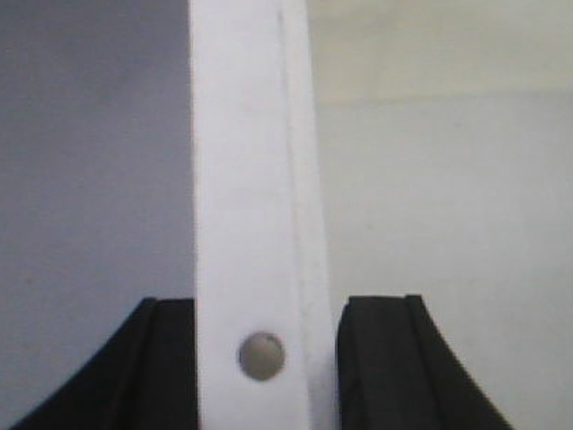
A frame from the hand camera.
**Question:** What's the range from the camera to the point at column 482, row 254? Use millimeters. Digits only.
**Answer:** 317

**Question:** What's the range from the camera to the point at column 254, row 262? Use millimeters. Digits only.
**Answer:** 95

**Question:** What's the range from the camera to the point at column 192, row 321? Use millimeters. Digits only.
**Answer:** 105

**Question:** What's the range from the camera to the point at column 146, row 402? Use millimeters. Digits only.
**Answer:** 90

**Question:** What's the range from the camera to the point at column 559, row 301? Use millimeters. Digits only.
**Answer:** 312

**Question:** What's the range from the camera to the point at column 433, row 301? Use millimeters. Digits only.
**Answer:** 308

